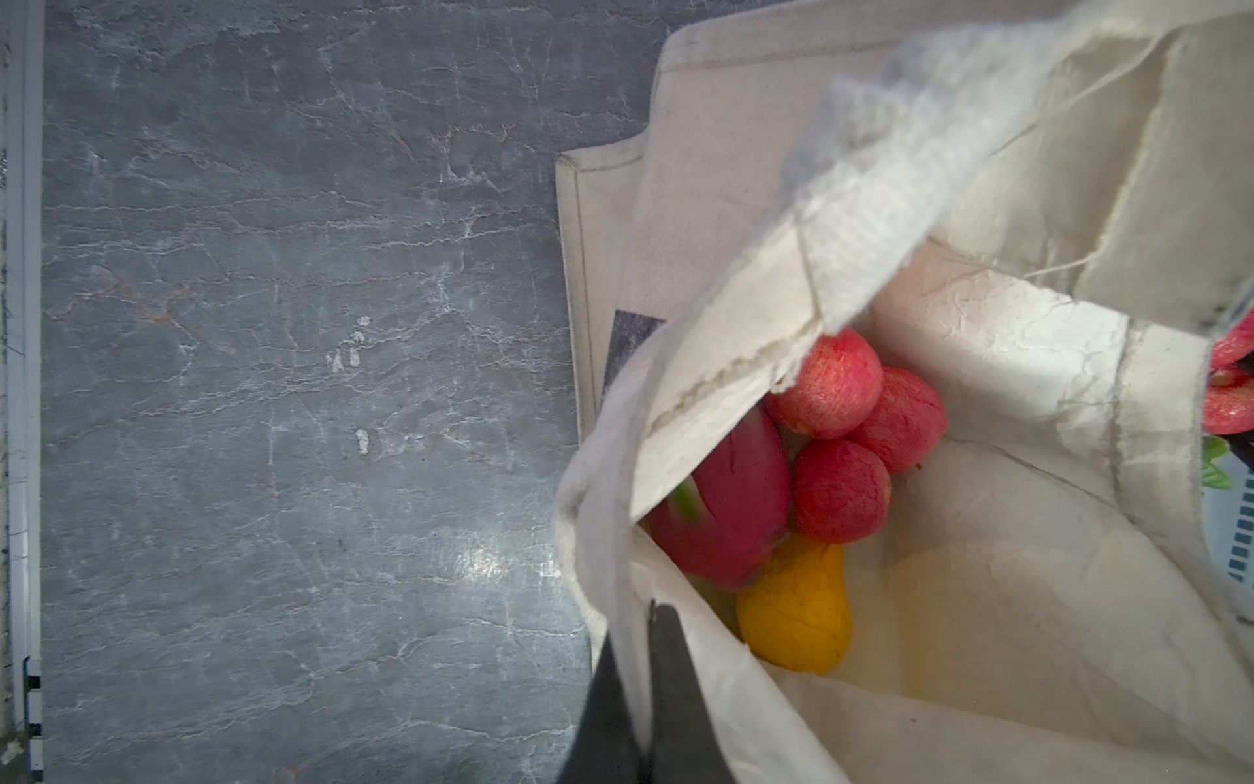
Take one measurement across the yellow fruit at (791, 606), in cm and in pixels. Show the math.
True span ≈ 6.4 cm
Endpoints: (736, 613), (847, 599)
Span in pixels = √((847 - 736)² + (613 - 599)²) = 112 px
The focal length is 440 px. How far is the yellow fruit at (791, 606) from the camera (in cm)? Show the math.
Depth = focal length · true span / span in pixels = 440 · 6.4 / 112 = 25.1 cm
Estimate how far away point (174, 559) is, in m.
0.26
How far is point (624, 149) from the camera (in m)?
0.28
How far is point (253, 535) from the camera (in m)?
0.27
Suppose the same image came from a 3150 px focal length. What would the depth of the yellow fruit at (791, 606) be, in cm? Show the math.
Depth = focal length · true span / span in pixels = 3150 · 6.4 / 112 = 180.0 cm
